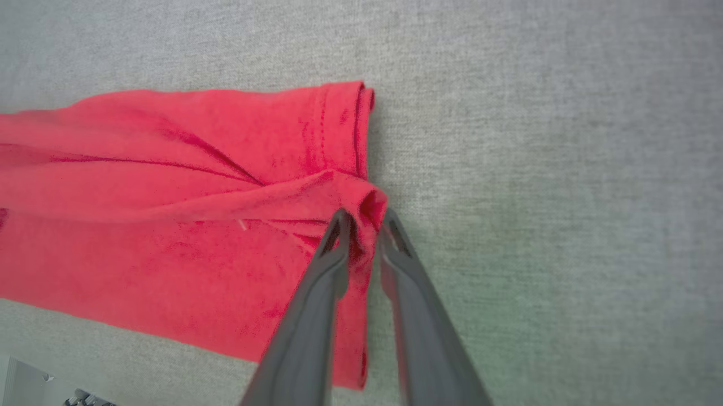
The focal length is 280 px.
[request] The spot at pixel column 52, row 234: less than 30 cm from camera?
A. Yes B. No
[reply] A. Yes
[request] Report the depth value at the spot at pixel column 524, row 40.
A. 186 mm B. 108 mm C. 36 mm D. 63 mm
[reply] B. 108 mm
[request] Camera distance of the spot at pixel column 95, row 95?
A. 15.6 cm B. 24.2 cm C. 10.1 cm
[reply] A. 15.6 cm
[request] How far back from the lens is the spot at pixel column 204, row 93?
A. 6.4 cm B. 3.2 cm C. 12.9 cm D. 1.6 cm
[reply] C. 12.9 cm
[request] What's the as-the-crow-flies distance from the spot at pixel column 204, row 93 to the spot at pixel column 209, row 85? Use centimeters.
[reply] 1.9 cm
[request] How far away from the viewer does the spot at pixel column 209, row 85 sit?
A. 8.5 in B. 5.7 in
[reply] B. 5.7 in
